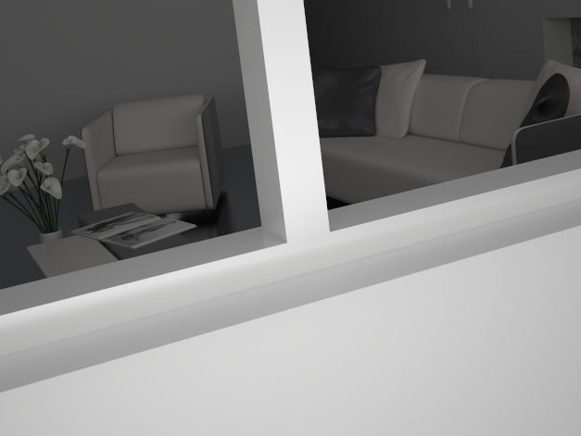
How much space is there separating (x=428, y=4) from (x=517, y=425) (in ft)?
20.6

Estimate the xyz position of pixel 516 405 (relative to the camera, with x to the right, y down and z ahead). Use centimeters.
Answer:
(56, 46, 208)

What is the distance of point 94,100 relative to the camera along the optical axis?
266 inches

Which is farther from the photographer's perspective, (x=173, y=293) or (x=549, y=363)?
(x=549, y=363)

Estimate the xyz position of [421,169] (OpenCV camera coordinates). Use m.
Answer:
(0.65, -0.24, 4.09)

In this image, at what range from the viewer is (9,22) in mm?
6361

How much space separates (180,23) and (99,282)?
5957 mm

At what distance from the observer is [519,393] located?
208 cm

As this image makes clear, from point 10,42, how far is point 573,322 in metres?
5.47

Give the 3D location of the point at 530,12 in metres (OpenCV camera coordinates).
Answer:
(1.95, -1.67, 6.52)

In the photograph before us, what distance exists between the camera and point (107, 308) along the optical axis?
1262 mm

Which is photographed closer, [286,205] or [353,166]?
[286,205]

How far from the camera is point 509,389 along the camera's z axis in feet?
6.76

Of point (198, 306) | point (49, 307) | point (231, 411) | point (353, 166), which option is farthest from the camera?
point (353, 166)

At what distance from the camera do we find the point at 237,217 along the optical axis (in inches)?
200

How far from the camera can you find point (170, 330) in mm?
1228

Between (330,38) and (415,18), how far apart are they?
193 cm

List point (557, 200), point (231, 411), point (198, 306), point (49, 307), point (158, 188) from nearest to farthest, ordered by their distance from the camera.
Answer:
point (49, 307) → point (198, 306) → point (557, 200) → point (231, 411) → point (158, 188)

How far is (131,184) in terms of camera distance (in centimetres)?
503

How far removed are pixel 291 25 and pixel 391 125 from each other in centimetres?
379

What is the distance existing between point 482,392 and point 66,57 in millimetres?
5410

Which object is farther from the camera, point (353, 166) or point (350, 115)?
point (350, 115)

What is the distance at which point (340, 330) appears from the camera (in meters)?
1.82
